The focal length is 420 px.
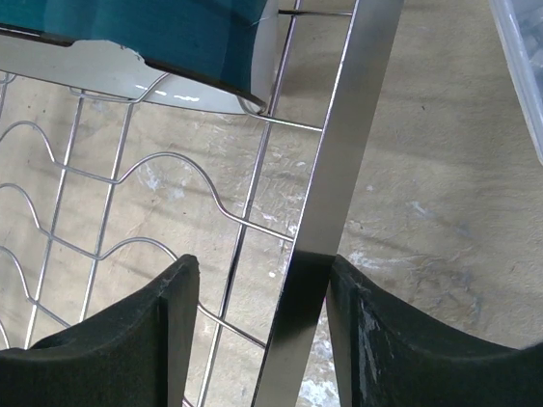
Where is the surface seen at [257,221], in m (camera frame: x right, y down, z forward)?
(-0.007, 0.009, 0.211)

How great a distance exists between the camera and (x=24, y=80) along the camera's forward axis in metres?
0.340

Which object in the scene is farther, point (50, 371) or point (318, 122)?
point (318, 122)

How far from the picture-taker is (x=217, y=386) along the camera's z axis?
0.215 m

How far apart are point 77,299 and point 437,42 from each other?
10.28 inches

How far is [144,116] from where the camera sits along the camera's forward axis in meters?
0.261

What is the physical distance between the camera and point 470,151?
0.535 feet

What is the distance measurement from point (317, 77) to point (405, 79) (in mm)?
42

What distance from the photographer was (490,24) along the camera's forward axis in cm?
16.3

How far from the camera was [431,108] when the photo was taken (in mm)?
172

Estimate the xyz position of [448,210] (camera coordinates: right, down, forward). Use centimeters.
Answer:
(6.9, 0.3, 16.5)

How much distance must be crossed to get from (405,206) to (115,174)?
186 millimetres

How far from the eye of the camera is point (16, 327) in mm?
315

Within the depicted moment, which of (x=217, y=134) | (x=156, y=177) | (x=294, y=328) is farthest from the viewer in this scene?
(x=156, y=177)

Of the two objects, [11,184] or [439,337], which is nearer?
[439,337]

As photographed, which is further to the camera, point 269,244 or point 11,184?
point 11,184

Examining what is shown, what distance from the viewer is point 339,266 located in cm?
12.8

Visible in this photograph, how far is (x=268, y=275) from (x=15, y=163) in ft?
0.832

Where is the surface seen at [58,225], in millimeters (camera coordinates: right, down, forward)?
(-154, 16, 299)

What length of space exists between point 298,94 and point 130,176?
12.2 centimetres

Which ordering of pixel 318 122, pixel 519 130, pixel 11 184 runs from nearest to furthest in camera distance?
pixel 519 130
pixel 318 122
pixel 11 184

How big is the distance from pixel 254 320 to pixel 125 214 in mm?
112

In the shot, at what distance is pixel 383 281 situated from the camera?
17.5 centimetres
